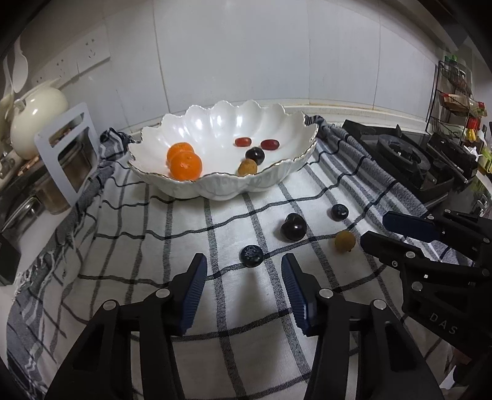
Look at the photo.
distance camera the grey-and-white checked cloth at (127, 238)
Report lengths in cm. 20.5 centimeters
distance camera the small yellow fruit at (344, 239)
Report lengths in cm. 17.0 centimeters
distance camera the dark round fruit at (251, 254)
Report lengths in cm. 17.4 centimeters
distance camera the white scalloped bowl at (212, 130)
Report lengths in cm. 35.7 centimeters
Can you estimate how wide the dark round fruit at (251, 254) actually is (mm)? 22 millimeters
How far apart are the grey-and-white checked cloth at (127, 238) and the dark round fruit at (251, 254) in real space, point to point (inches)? 6.2 inches
